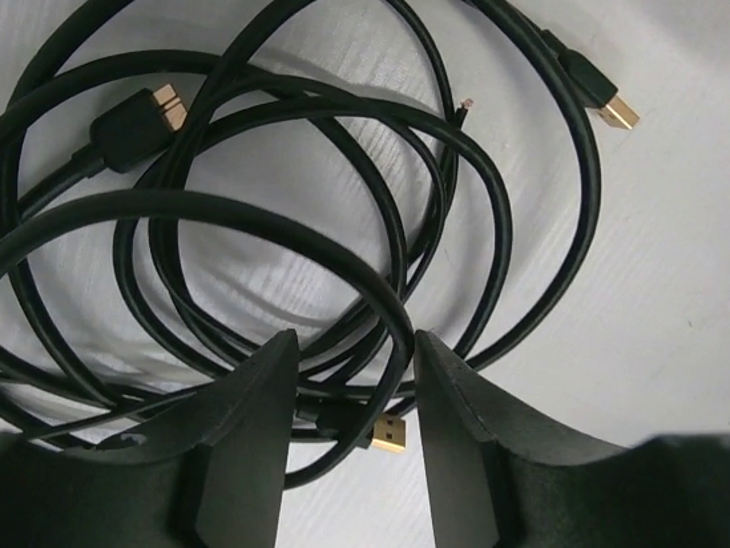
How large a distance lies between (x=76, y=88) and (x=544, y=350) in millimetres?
187

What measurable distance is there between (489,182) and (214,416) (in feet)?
0.38

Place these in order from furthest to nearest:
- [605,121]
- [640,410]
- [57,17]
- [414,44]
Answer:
[640,410], [605,121], [414,44], [57,17]

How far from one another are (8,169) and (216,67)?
0.198ft

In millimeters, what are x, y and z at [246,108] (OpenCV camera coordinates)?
(-33, -46, 145)

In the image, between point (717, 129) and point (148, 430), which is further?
point (717, 129)

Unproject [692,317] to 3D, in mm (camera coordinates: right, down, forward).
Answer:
(142, 19, 226)

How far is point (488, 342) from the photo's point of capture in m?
0.21

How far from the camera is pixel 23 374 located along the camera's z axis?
6.26 inches

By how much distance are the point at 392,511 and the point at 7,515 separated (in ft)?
0.75

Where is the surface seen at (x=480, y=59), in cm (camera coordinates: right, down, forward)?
(3.4, -6.4, 15.6)

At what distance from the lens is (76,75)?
0.13 metres

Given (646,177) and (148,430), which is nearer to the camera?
(148,430)

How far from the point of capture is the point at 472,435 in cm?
7.8

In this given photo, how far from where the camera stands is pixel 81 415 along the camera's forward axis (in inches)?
7.08

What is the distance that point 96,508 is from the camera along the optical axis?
46 mm

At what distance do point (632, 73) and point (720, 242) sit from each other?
0.09 m

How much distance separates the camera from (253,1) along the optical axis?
0.14 m

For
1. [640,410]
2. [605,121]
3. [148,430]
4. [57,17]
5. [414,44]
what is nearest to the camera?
[148,430]

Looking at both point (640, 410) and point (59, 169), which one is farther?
point (640, 410)

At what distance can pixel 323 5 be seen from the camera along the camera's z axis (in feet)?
0.46

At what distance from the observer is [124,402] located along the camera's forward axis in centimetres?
17.3

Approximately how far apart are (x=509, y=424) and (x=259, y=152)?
108 millimetres
